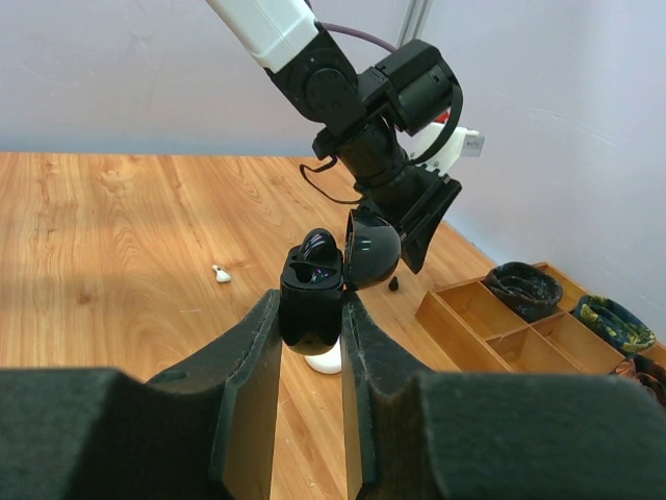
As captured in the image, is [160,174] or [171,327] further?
[160,174]

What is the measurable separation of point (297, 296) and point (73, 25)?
66.5 cm

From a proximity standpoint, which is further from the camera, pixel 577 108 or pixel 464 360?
pixel 577 108

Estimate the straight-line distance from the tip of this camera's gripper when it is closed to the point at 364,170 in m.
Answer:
0.263

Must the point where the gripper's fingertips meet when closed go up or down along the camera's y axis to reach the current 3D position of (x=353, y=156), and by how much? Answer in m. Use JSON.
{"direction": "up", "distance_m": 0.104}

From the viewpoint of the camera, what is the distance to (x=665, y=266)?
20.06 inches

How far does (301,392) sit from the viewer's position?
15.10 inches

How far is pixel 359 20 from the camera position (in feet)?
2.525

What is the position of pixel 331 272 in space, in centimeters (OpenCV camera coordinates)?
(0.0, 0.8, 13.2)

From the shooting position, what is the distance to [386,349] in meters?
0.090

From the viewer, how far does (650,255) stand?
1.710ft

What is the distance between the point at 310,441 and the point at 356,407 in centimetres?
30.5

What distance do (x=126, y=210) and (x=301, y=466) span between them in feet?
1.341

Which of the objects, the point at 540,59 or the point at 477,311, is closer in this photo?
the point at 477,311

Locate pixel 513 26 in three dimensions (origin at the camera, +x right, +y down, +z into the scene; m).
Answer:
(0.295, -0.355, 0.644)

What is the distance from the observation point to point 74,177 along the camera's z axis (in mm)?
586

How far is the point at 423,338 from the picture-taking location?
0.488m

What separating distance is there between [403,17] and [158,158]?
0.552m

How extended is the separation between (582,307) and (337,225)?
0.359m

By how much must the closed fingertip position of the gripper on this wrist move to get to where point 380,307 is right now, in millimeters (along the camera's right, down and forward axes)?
(71, 57, 367)

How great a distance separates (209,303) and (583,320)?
45.8 centimetres

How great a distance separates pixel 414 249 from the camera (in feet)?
1.543

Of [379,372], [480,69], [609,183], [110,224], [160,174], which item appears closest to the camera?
[379,372]

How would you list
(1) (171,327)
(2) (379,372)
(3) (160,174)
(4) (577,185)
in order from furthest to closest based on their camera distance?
(3) (160,174)
(4) (577,185)
(1) (171,327)
(2) (379,372)

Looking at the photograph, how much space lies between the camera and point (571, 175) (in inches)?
23.36

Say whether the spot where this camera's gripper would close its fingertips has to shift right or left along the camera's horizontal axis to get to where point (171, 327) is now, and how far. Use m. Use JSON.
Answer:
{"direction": "left", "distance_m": 0.154}

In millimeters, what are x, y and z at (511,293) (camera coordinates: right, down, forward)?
(222, 56, 494)
